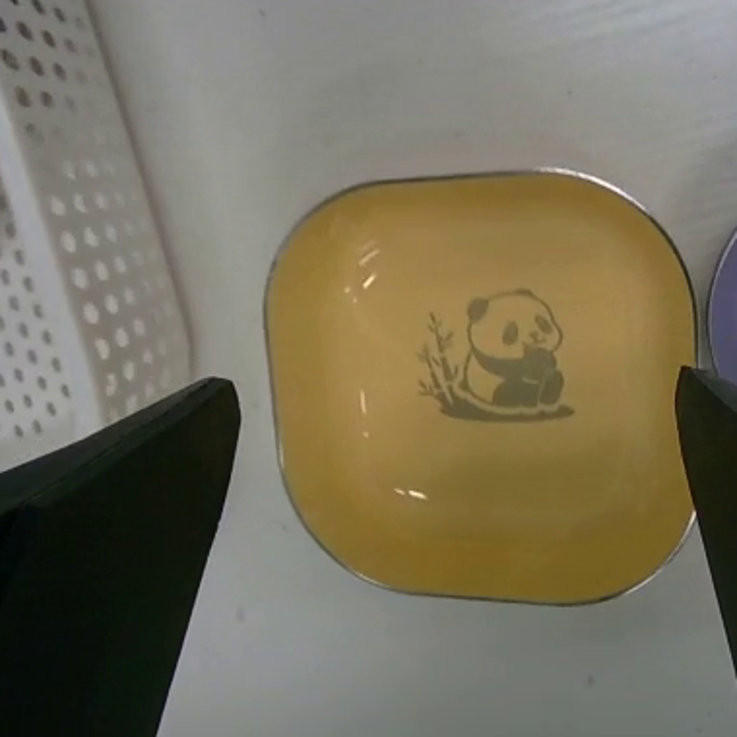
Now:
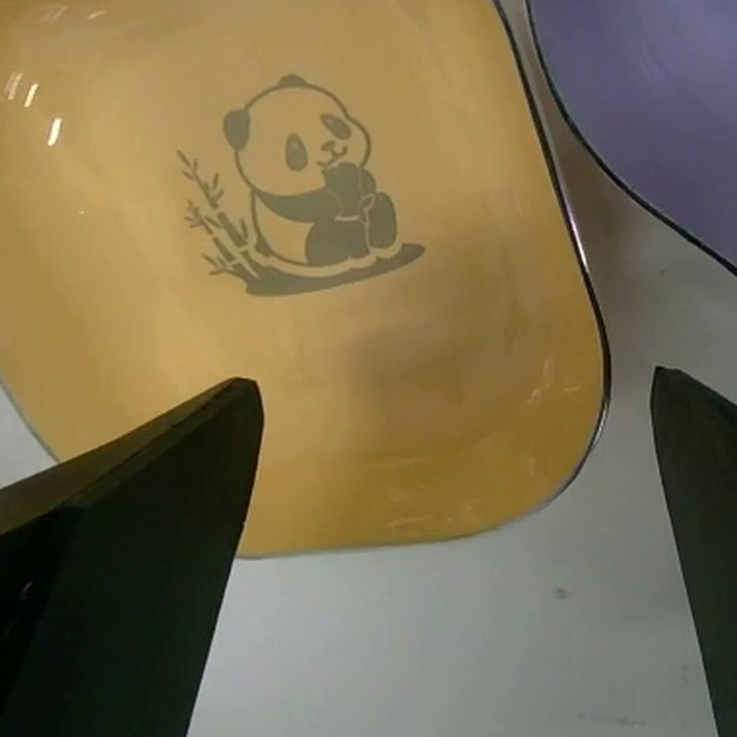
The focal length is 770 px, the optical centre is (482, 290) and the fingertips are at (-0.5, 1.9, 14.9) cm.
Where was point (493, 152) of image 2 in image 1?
[642, 366]
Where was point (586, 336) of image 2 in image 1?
[678, 497]
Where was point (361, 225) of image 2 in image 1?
[537, 387]
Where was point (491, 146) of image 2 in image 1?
[642, 363]
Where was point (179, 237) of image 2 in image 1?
[408, 365]
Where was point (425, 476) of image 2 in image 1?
[529, 557]
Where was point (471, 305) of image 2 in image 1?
[596, 455]
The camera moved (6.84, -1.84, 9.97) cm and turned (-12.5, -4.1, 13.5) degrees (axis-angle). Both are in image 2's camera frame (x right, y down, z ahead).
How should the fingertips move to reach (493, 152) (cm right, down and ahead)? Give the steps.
Match in image 1: (642, 366)
Lens distortion: small
Without the rotation = (642, 366) rotated by (12.5, 4.1, -13.5) degrees = (695, 151)
Parallax in x = 695 - 493 = 202 px
Pixels from centre = 695 - 482 = 213 px
Depth = (focal length × move right - pixels from centre × move ahead) / parallax = (770 × 6.84 - 213 × 9.97) / 202 = (5266.8 - 2123.61) / 202 = 3143.19 / 202 = 15.6 cm
Right of the camera = (x - centre x) × depth / focal length = (493 - 482) × 15.6 / 770 = 0.2 cm
Down from the camera = (y - centre y) × depth / focal length = (152 - 290) × 15.6 / 770 = -2.8 cm
Offset = (right, down, depth) - fingertips = (0.2, -2.8, 15.6) - (-0.5, 1.9, 14.9) = (0.7, -4.7, 0.7) cm
Would the fingertips close on that exact spot? no
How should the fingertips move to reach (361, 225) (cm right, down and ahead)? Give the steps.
Match in image 1: (537, 387)
Lens distortion: small
Without the rotation = (537, 387) rotated by (12.5, 4.1, -13.5) degrees = (594, 198)
Parallax in x = 594 - 361 = 233 px
Pixels from centre = 594 - 482 = 112 px
Depth = (focal length × move right - pixels from centre × move ahead) / parallax = (770 × 6.84 - 112 × 9.97) / 233 = (5266.8 - 1116.64) / 233 = 4150.16 / 233 = 17.8 cm
Right of the camera = (x - centre x) × depth / focal length = (361 - 482) × 17.8 / 770 = -2.8 cm
Down from the camera = (y - centre y) × depth / focal length = (225 - 290) × 17.8 / 770 = -1.5 cm
Offset = (right, down, depth) - fingertips = (-2.8, -1.5, 17.8) - (-0.5, 1.9, 14.9) = (-2.3, -3.4, 2.9) cm
Would the fingertips close on that exact spot? no
